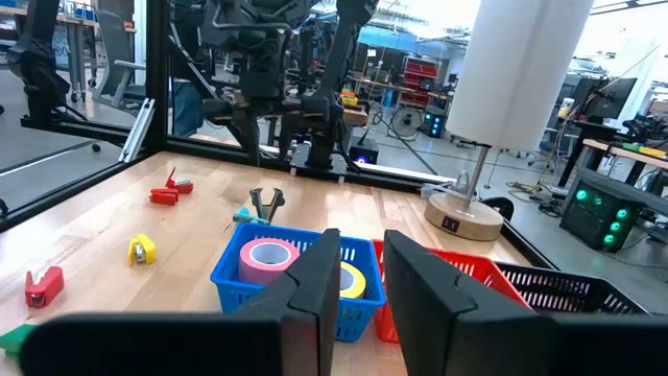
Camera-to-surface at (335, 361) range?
11.6 inches from the camera.
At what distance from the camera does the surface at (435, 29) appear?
157.3 inches.
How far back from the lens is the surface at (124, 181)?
Around 22.2 inches.
